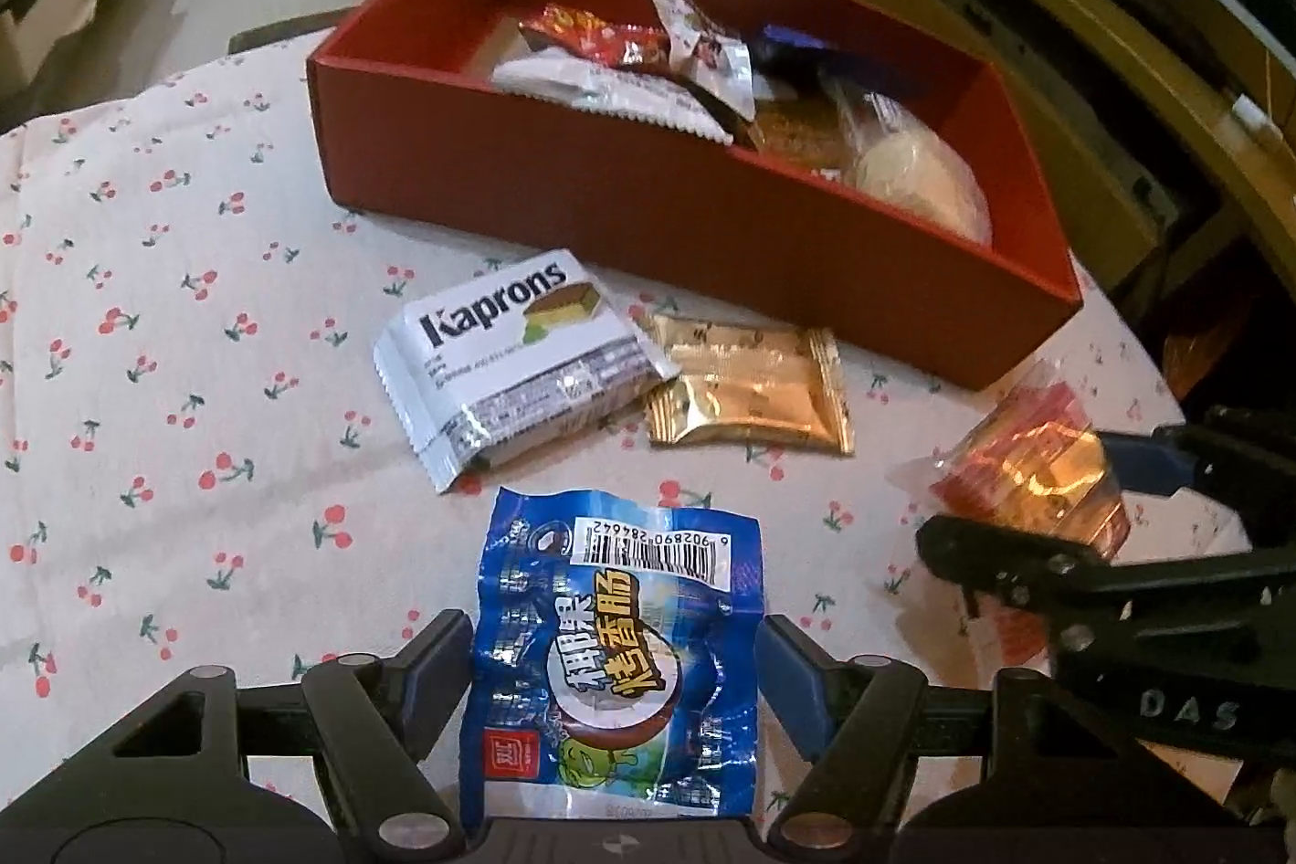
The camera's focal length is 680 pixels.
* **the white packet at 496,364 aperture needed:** 77 mm
